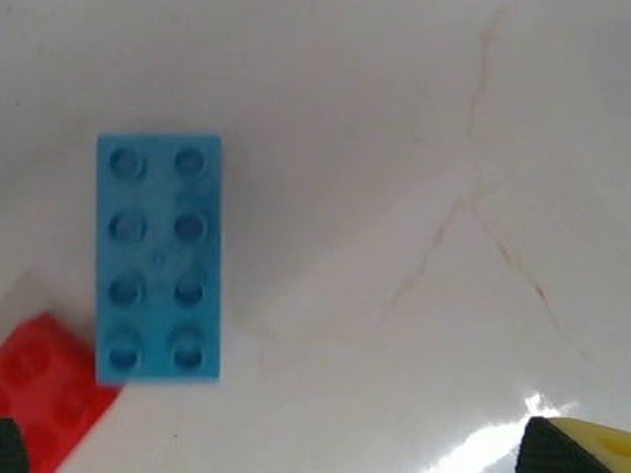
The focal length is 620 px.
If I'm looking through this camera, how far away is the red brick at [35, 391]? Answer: 15.2 centimeters
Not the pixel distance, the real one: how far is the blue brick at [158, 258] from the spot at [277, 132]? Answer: 5.1 centimeters
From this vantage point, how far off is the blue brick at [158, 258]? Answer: 15.6 centimeters
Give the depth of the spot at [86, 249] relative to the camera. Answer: 17.2 centimeters
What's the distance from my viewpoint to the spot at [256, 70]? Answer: 17.7 centimeters
